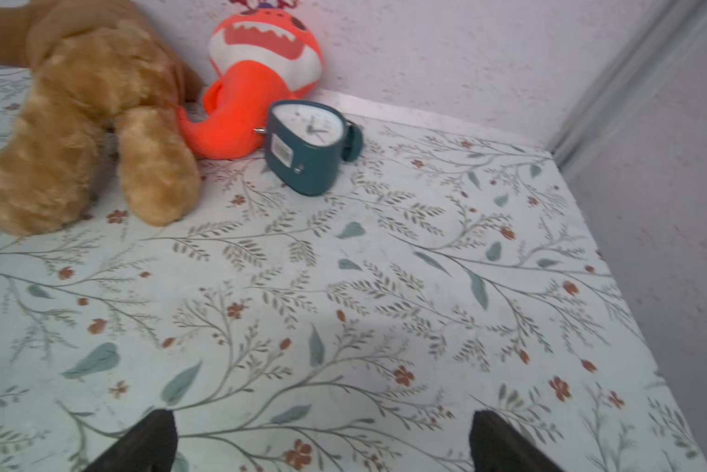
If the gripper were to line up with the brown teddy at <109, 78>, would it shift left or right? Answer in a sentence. Relative to my fingers, the brown teddy at <109, 78> is on my left.
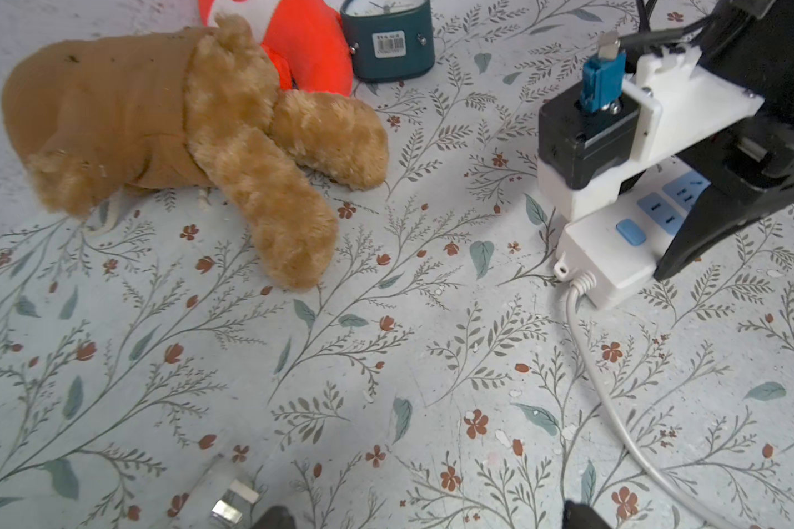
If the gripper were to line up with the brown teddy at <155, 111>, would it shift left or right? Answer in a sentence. Relative to my fingers, the brown teddy at <155, 111> is on my left.
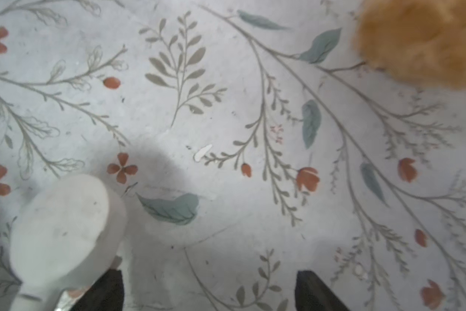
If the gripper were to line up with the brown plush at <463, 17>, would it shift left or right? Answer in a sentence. Relative to my fingers, the brown plush at <463, 17> is on my right.
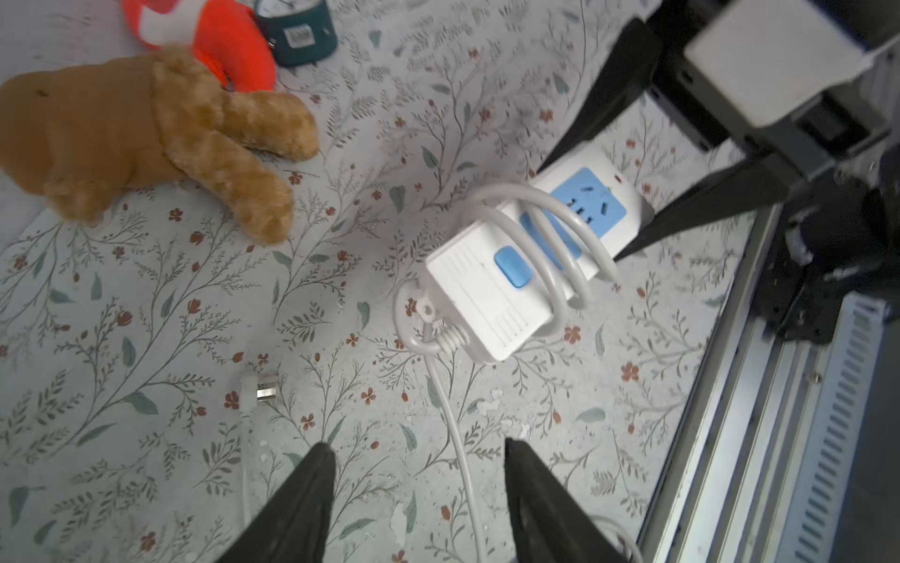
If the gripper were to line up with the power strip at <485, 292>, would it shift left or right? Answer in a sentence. Relative to my fingers, the power strip at <485, 292> is on my right.
